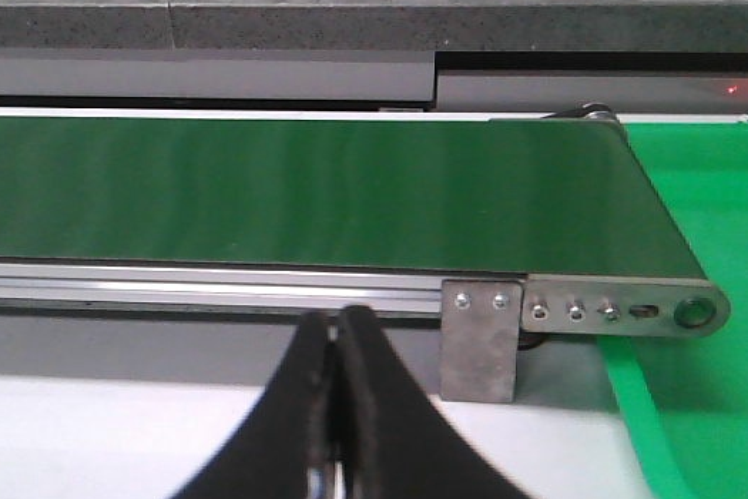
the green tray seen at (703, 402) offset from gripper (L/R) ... right 17 centimeters
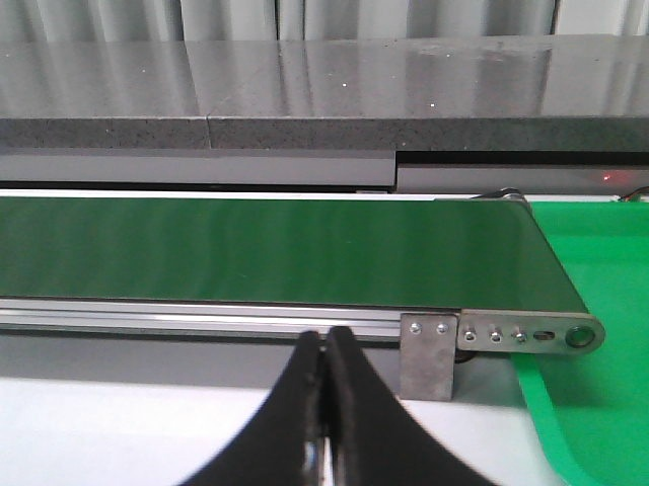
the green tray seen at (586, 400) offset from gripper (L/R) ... right 17 centimeters
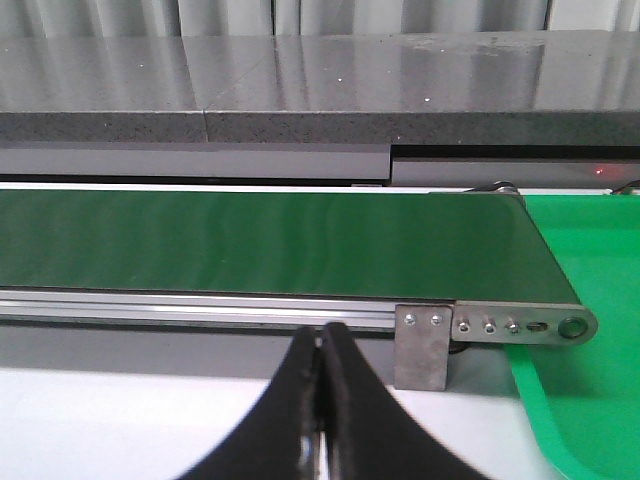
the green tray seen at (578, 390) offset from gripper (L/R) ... right 17 centimeters
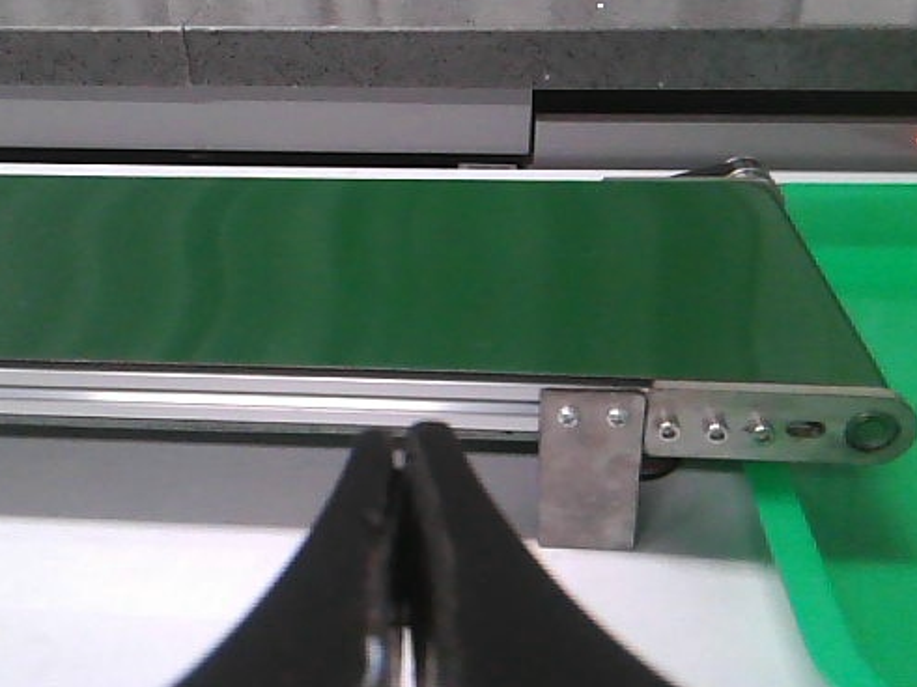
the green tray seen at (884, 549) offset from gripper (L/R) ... right 16 centimeters
